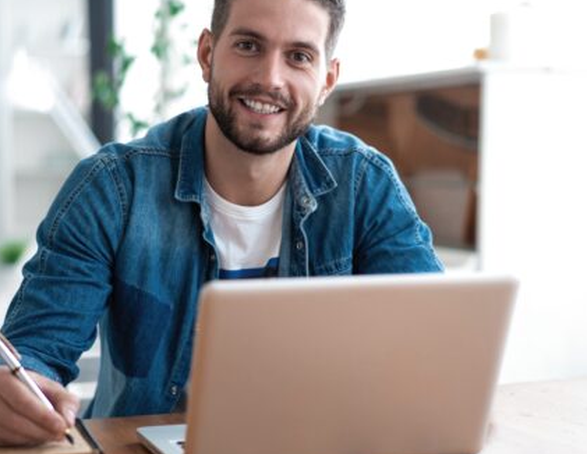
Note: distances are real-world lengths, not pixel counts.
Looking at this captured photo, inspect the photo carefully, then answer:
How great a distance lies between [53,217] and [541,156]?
5.16ft

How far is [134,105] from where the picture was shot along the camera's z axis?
17.1ft

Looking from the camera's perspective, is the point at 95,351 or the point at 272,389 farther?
the point at 95,351

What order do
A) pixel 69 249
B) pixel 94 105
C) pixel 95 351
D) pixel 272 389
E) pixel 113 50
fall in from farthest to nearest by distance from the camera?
1. pixel 94 105
2. pixel 113 50
3. pixel 95 351
4. pixel 69 249
5. pixel 272 389

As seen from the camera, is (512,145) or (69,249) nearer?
(69,249)

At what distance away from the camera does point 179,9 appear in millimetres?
3946

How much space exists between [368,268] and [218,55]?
1.31ft

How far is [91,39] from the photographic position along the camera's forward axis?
640 centimetres

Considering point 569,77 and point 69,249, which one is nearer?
point 69,249

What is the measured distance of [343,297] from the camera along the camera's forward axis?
103 cm

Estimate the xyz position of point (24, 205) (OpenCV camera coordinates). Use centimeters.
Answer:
(-168, -13, 719)

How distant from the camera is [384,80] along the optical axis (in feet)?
10.8

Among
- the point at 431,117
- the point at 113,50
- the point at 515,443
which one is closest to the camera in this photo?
the point at 515,443

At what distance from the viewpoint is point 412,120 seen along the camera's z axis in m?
3.46

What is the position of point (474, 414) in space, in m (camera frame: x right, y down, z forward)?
(0.19, 0.19, 1.16)

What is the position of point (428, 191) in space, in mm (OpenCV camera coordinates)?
(399, -105, 3350)

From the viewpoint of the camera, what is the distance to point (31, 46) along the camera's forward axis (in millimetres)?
6949

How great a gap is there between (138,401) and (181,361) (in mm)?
87

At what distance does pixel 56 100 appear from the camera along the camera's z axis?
4.23m

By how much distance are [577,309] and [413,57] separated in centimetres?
109

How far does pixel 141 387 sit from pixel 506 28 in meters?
1.50

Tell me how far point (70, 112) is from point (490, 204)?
2152mm

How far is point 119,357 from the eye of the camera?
168 cm
